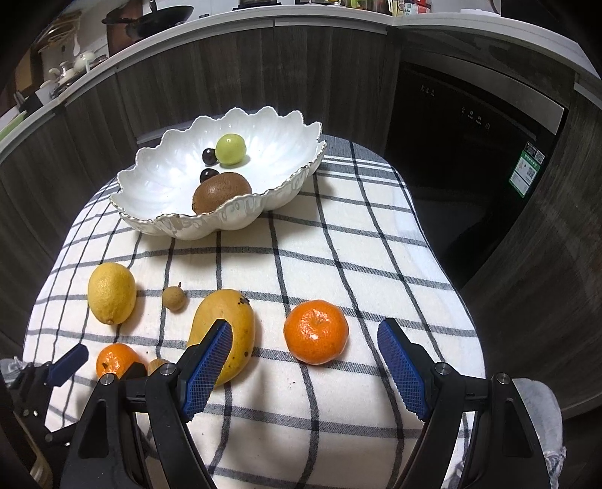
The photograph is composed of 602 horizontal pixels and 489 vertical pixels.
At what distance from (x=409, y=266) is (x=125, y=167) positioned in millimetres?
1118

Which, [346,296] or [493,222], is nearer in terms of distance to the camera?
[346,296]

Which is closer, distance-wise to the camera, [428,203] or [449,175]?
[449,175]

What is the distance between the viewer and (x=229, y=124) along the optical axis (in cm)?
33.9

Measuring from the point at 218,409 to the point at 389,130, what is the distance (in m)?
0.88

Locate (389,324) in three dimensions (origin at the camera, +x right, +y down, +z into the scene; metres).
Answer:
(0.041, 0.031, 0.102)

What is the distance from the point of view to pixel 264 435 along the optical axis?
5.00 inches

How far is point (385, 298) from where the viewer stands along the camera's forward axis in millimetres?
195

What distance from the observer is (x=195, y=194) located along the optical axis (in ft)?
0.69

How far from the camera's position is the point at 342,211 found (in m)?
0.27

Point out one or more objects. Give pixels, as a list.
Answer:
- yellow oblong mango [237,335]

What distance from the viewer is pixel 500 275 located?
0.31m

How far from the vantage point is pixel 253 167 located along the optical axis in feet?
1.04

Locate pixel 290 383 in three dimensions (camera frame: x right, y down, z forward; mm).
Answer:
(-10, 91, 153)

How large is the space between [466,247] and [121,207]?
0.61 meters

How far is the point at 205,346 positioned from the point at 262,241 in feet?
0.54

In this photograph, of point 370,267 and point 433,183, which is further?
point 433,183

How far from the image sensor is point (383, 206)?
0.27 m
